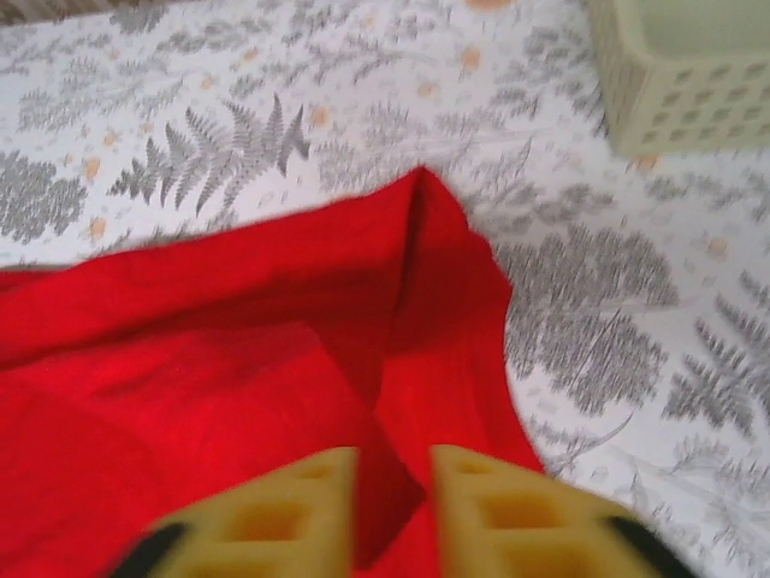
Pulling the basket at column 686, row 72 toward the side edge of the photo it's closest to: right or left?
right
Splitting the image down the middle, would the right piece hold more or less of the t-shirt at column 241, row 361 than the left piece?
less
